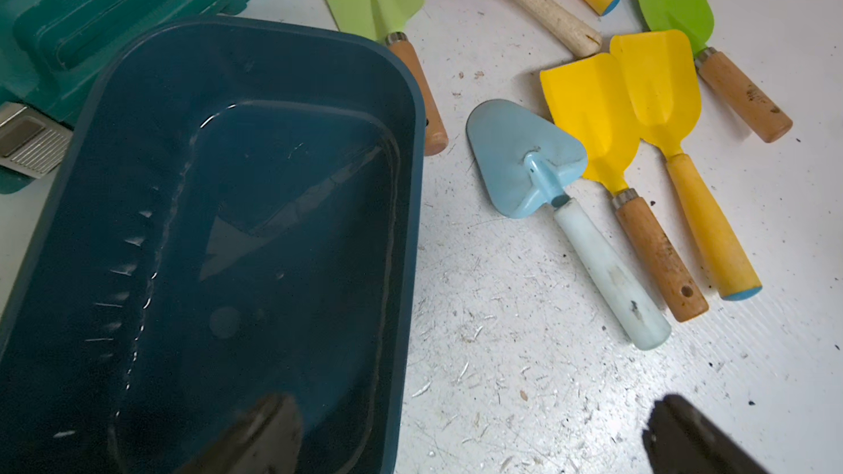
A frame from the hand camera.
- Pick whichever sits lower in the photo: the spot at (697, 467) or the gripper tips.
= the spot at (697, 467)
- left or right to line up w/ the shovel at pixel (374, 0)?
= left
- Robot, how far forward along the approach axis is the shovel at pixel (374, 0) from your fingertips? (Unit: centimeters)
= 27.5
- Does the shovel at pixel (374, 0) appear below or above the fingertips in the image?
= above
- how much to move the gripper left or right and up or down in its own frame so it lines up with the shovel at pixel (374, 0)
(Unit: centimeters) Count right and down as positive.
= -7.9, -8.0
